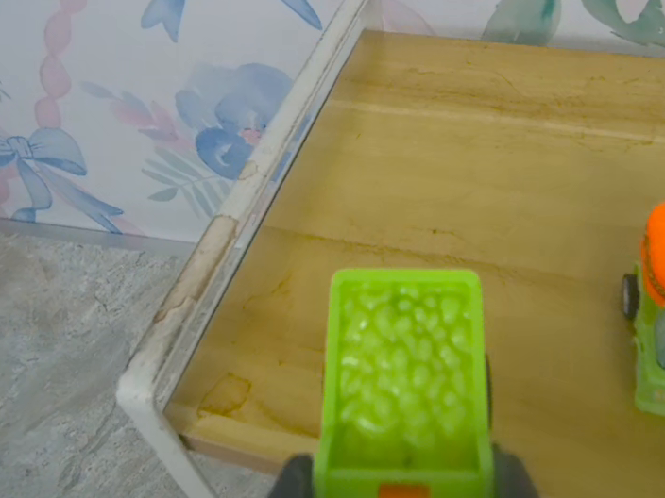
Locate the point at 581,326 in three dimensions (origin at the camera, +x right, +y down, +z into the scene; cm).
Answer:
(7.7, 2.2, 19.7)

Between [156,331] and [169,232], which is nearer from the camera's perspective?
[156,331]

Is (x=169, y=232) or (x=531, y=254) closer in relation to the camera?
(x=531, y=254)

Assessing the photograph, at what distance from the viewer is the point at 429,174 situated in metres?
0.245

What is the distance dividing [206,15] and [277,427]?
38.4cm

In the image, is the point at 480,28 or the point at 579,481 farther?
the point at 480,28

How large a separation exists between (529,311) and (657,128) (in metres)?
0.100

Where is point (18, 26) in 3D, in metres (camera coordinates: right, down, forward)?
(-0.272, -0.185, 0.565)

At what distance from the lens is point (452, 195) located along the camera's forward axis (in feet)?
0.779

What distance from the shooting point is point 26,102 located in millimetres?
636

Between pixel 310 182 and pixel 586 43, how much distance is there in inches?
10.89

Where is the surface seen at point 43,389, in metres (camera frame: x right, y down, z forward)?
(-0.252, 0.110, 0.631)

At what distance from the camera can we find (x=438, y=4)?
0.432 meters

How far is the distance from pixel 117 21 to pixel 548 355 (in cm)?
46.3

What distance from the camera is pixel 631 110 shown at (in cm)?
24.8

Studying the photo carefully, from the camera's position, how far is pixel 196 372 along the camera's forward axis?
212 millimetres

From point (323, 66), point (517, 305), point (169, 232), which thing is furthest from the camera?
point (169, 232)

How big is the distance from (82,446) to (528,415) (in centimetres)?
49.3

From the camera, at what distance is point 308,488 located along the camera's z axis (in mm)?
93

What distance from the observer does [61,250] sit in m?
0.730

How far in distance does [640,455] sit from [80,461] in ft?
1.673

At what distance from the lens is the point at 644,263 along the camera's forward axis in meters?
0.177

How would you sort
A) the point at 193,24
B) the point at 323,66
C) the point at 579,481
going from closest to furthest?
the point at 579,481
the point at 323,66
the point at 193,24
